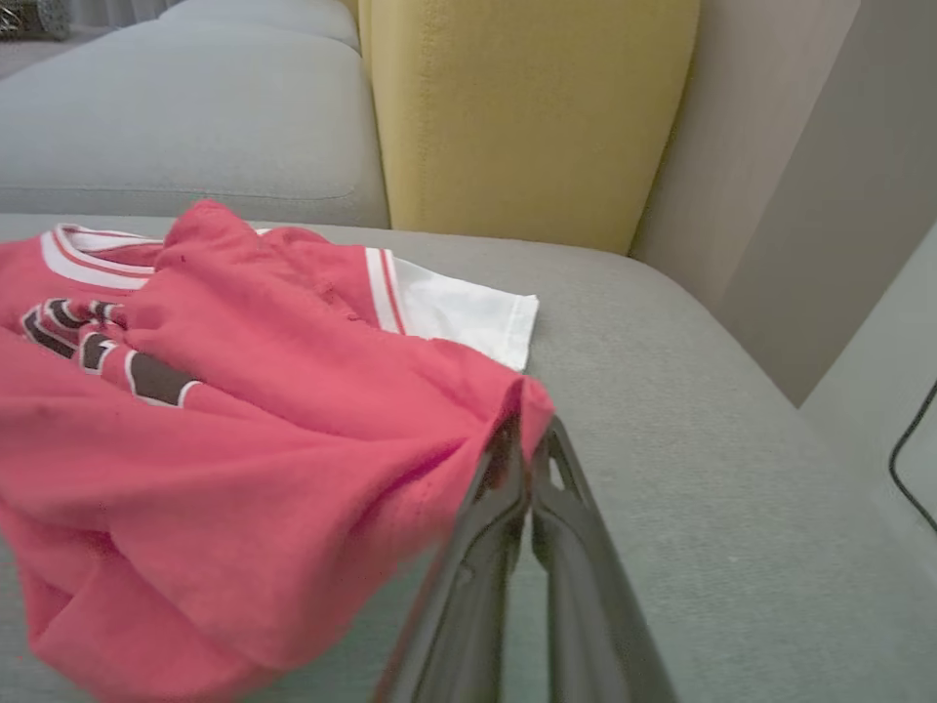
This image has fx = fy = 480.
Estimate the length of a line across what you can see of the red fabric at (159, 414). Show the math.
True span ≈ 21.6 cm
Edges: (11, 547), (348, 246)
Span in pixels = √((348 − 11)² + (547 − 246)²) = 452 px
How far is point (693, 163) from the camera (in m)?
0.546
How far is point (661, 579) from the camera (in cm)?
22.1
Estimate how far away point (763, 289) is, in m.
0.538
